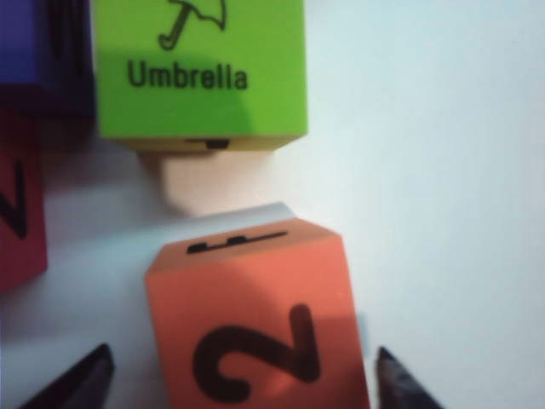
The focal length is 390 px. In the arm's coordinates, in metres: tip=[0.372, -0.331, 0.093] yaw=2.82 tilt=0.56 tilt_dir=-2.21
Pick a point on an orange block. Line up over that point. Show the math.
Orange block: pixel (252, 304)
Where the gripper would land: (241, 360)
Offset right in the picture ~ 0.002 m
Offset up in the picture ~ 0.014 m
Picture right, in the arm's axes = (cos(yaw), sin(yaw)) = (cos(2.82), sin(2.82)) = (-0.949, 0.316)
Picture up, in the arm's axes = (-sin(yaw), cos(yaw)) = (-0.316, -0.949)
Move = offset right * picture right + offset up * picture up = 0.002 * (-0.949, 0.316) + 0.014 * (-0.316, -0.949) = (-0.006, -0.013) m
New position = tip + move = (0.372, -0.331) + (-0.006, -0.013) = (0.366, -0.344) m
Distance to move = sqrt((-0.006)**2 + (-0.013)**2) = 0.014 m
Lined up before moving (within 0.02 m)? 0.014 < 0.02, so yes
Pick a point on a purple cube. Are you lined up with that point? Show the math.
Purple cube: pixel (46, 61)
Where the gripper would land: (241, 360)
Offset right in the picture ~ -0.048 m
Offset up in the picture ~ 0.071 m
Picture right, in the arm's axes = (cos(yaw), sin(yaw)) = (cos(2.82), sin(2.82)) = (-0.949, 0.316)
Picture up, in the arm's axes = (-sin(yaw), cos(yaw)) = (-0.316, -0.949)
Move = offset right * picture right + offset up * picture up = -0.048 * (-0.949, 0.316) + 0.071 * (-0.316, -0.949) = (0.023, -0.083) m
New position = tip + move = (0.372, -0.331) + (0.023, -0.083) = (0.395, -0.414) m
Distance to move = sqrt(0.023**2 + (-0.083)**2) = 0.086 m
Lined up (within 0.02 m)? 0.086 >= 0.02, so no
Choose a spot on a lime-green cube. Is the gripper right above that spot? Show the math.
Lime-green cube: pixel (197, 74)
Where the gripper would land: (241, 360)
Offset right in the picture ~ -0.013 m
Offset up in the picture ~ 0.070 m
Picture right, in the arm's axes = (cos(yaw), sin(yaw)) = (cos(2.82), sin(2.82)) = (-0.949, 0.316)
Picture up, in the arm's axes = (-sin(yaw), cos(yaw)) = (-0.316, -0.949)
Move = offset right * picture right + offset up * picture up = -0.013 * (-0.949, 0.316) + 0.070 * (-0.316, -0.949) = (-0.010, -0.071) m
New position = tip + move = (0.372, -0.331) + (-0.010, -0.071) = (0.362, -0.402) m
Distance to move = sqrt((-0.010)**2 + (-0.071)**2) = 0.072 m
Lined up (within 0.02 m)? 0.072 >= 0.02, so no
